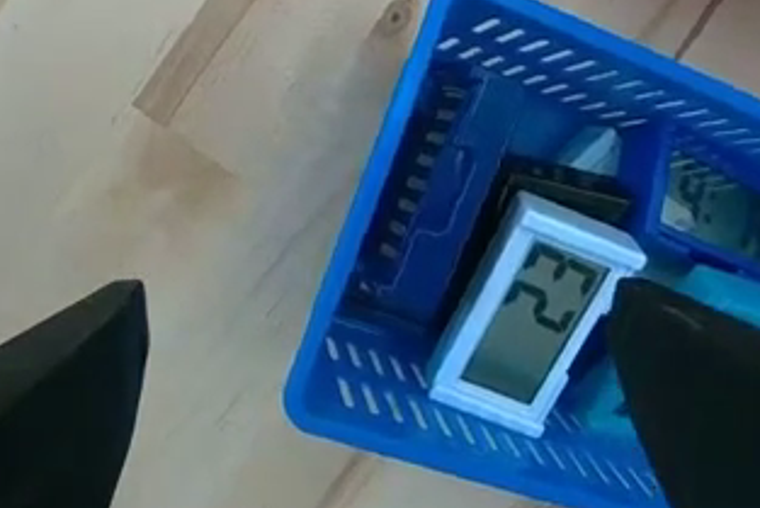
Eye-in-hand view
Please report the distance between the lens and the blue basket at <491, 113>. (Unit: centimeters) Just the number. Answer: 18.8
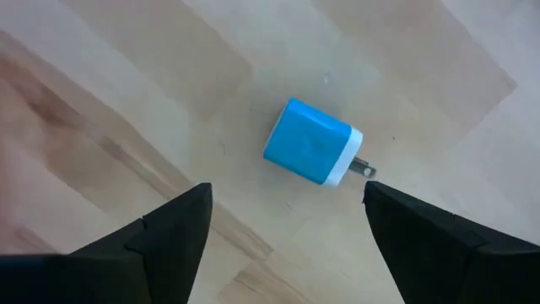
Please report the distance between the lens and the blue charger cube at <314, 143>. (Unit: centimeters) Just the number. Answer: 13.3
